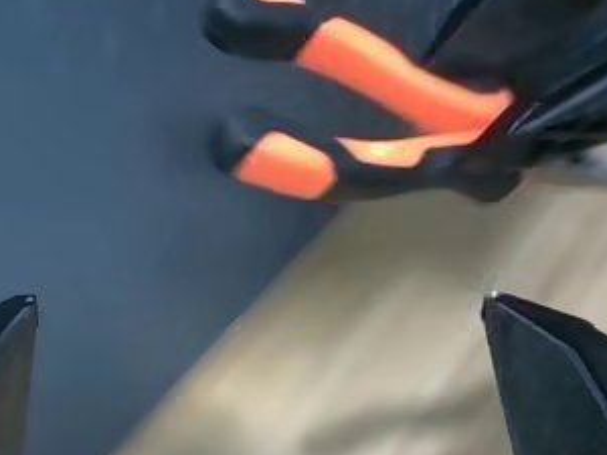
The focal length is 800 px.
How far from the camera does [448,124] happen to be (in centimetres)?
26.5

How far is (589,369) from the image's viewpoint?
101 mm

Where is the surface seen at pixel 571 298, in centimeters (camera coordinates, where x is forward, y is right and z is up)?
(38.0, 12.4, -3.4)

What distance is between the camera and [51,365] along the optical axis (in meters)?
0.283

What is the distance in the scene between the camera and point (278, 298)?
0.403 meters

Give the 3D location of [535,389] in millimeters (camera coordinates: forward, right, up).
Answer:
(114, 33, -23)

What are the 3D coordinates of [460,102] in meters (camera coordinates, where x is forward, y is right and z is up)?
(0.264, 0.049, 0.039)

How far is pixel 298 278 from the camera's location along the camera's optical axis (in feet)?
1.359

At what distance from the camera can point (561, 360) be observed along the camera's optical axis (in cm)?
10.6

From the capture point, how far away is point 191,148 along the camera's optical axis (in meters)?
0.322

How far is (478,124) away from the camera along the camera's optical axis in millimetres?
266

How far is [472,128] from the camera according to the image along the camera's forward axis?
0.266m
